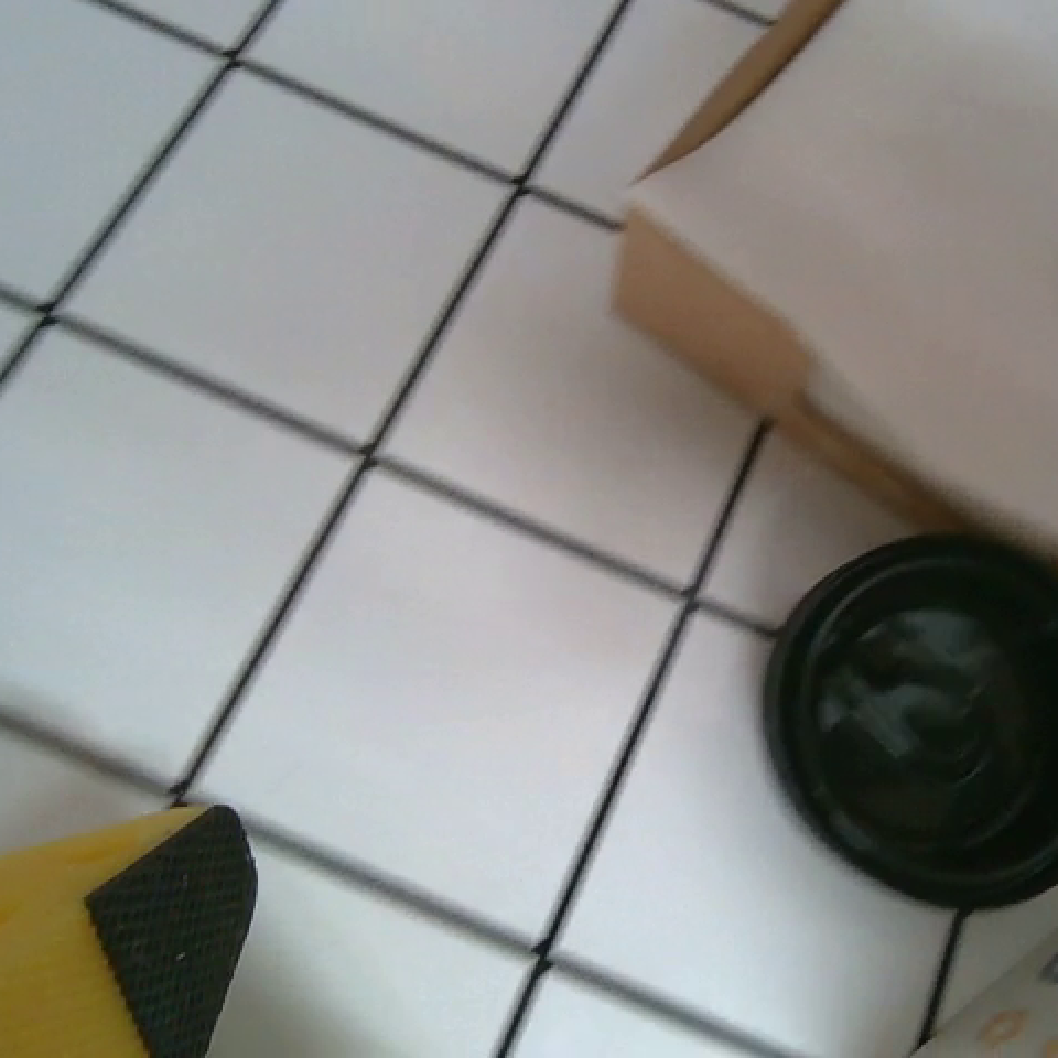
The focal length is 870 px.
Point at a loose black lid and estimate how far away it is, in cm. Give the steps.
Location: (944, 717)
Endpoints: (864, 554), (1034, 895)
Size in pixels = sqrt((1034 - 864)**2 + (895 - 554)**2) = 381 px
Real size ~ 9.3 cm
Depth = focal length * real size / size in pixels = 870 * 9.3 / 381 = 21.2 cm
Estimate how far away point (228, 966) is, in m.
0.091
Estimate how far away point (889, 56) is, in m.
0.262
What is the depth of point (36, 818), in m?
0.211
